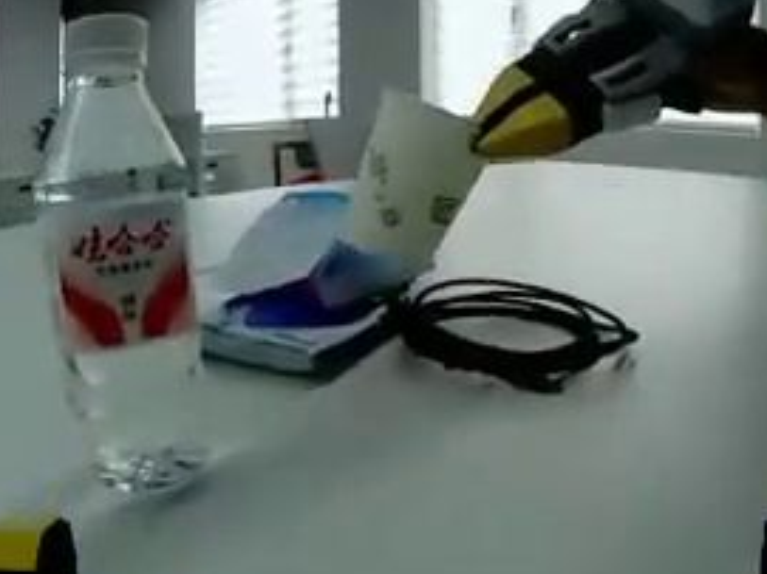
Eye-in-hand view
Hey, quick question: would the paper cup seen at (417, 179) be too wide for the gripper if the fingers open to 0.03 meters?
yes
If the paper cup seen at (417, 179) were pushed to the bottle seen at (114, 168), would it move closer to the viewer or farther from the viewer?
closer
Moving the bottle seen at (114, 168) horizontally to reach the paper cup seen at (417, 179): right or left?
right
